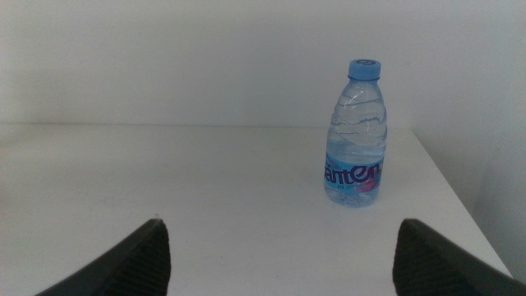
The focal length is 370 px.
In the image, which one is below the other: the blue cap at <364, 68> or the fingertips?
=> the fingertips
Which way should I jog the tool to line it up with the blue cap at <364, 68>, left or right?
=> right
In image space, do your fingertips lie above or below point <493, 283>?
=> above
